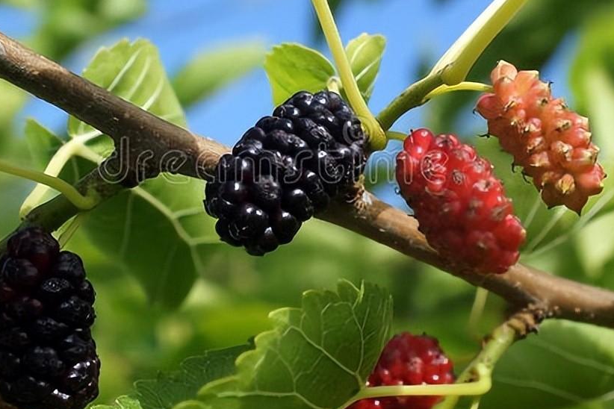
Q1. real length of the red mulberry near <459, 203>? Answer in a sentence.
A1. It comes to about 2 cm.

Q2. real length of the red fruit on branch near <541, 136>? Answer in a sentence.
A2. It comes to about 2 cm.

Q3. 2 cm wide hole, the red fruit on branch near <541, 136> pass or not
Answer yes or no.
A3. Yes.

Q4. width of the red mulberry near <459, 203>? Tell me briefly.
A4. Approximately 1 cm.

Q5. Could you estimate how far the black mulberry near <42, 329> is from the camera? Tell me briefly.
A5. Maybe 18 cm.

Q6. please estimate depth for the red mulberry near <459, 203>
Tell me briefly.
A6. Somewhere near 19 cm.

